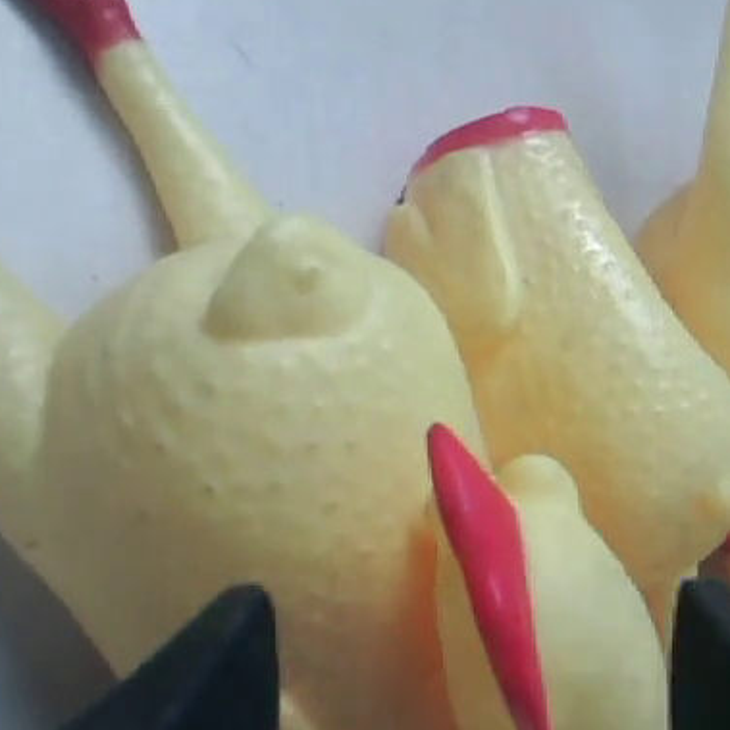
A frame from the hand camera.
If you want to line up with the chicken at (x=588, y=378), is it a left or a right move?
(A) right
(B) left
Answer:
A
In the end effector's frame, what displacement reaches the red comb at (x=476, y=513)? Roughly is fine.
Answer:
1 millimeter to the right, 10 millimeters up, 18 millimeters forward
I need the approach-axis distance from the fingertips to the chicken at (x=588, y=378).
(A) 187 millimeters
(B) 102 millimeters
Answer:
B
